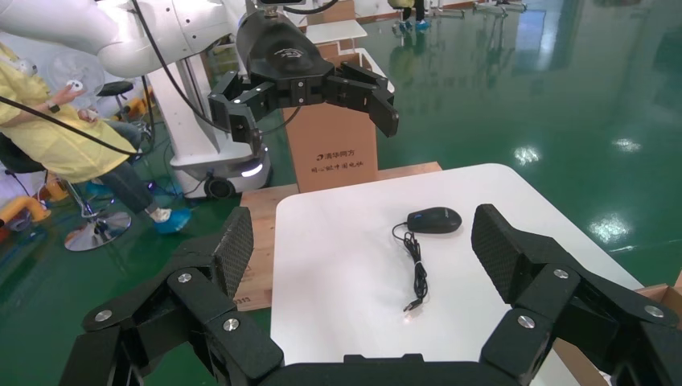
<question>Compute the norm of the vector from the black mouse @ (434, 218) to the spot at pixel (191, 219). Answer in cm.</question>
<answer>around 186.3 cm</answer>
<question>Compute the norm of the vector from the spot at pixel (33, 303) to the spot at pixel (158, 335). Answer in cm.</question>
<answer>around 225.4 cm</answer>
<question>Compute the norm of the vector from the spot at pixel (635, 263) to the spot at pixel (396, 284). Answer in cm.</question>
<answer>around 137.7 cm</answer>
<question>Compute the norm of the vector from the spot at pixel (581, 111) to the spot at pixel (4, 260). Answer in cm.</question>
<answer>around 380.6 cm</answer>
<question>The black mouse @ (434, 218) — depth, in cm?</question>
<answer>around 66.7 cm</answer>
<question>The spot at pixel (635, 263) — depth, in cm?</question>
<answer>around 139.9 cm</answer>
